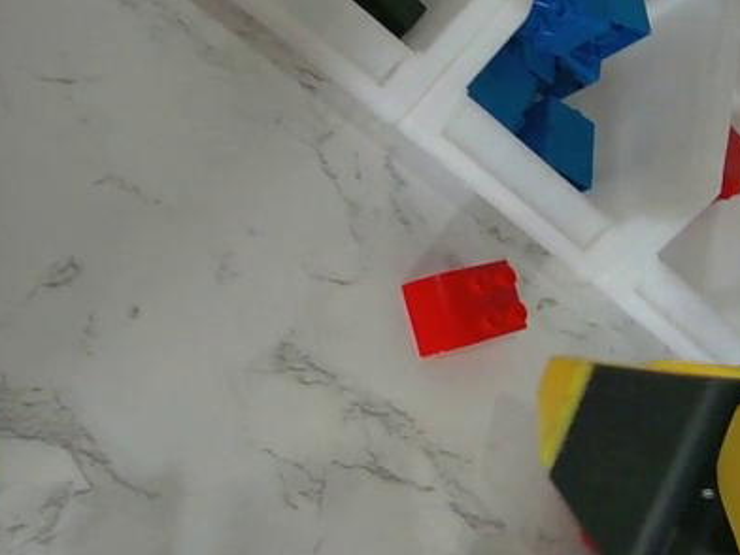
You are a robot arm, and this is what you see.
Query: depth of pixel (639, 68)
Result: I'd estimate 39.5 cm.
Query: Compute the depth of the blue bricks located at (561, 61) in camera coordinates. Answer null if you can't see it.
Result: 36.6 cm from the camera.
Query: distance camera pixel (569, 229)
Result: Roughly 33.3 cm from the viewpoint.
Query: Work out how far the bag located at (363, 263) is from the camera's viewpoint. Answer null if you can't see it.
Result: null
